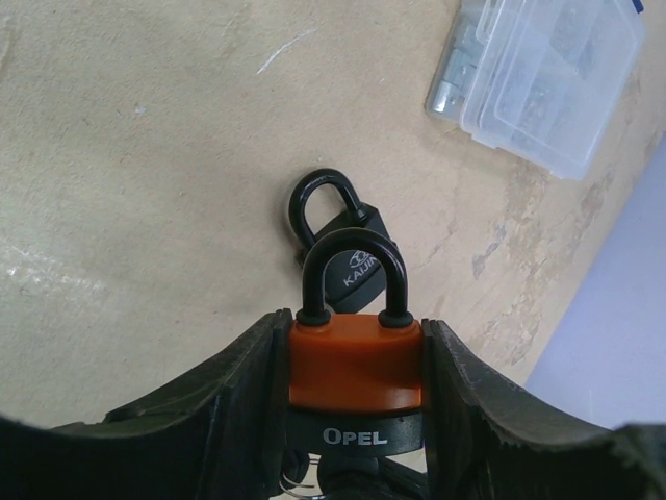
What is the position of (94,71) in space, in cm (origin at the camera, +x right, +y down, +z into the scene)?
(-8.3, -6.2, 16.6)

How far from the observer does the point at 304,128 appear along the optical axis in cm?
22.9

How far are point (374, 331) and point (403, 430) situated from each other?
33 millimetres

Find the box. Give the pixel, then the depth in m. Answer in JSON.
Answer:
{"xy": [548, 73], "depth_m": 0.279}

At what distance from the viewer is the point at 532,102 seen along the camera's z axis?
0.912 feet

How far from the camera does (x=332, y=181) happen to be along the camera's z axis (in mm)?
238

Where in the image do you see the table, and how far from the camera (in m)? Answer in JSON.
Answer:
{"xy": [91, 156], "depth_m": 0.176}

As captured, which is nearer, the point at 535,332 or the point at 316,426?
the point at 316,426

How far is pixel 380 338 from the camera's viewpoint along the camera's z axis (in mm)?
132

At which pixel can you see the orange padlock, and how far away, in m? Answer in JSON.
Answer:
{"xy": [355, 365], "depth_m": 0.132}

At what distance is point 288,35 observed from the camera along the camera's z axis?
204 millimetres

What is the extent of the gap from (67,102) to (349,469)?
6.29 inches

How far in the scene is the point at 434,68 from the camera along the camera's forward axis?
0.271m

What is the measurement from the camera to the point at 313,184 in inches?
9.08

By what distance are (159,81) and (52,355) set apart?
0.120 m

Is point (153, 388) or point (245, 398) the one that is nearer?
point (245, 398)

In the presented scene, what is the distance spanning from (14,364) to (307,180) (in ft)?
0.472

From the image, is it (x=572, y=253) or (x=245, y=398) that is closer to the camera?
(x=245, y=398)

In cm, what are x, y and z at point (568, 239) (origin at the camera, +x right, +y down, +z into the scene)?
(30.6, -1.4, 54.8)

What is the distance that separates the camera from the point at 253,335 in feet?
0.399
